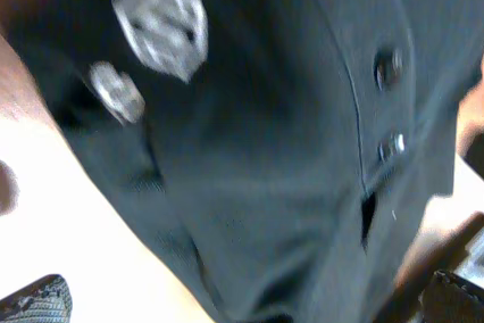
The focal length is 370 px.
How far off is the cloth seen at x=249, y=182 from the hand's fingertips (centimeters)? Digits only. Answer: 3.5
